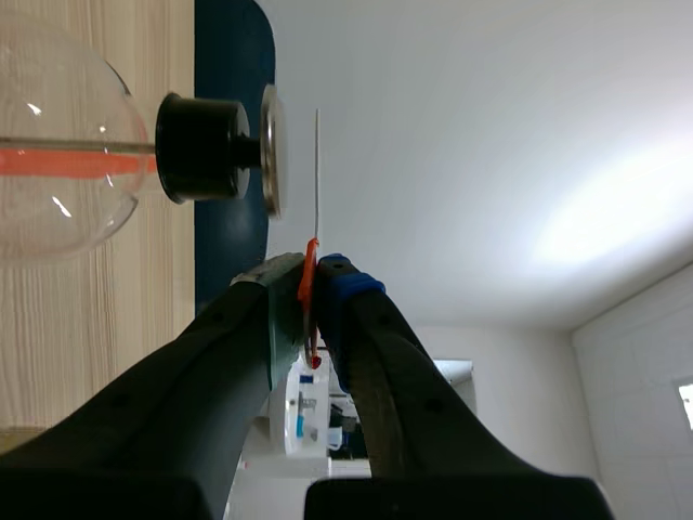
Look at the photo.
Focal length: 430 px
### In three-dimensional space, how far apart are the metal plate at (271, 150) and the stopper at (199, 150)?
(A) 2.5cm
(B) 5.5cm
(A)

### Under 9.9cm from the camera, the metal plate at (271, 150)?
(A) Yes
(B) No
(B)

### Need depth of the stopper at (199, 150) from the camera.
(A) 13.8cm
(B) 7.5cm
(A)

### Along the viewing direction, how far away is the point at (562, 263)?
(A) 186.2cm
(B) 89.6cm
(A)

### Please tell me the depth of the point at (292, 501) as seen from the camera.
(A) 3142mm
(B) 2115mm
(B)

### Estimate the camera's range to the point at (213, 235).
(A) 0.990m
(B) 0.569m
(B)

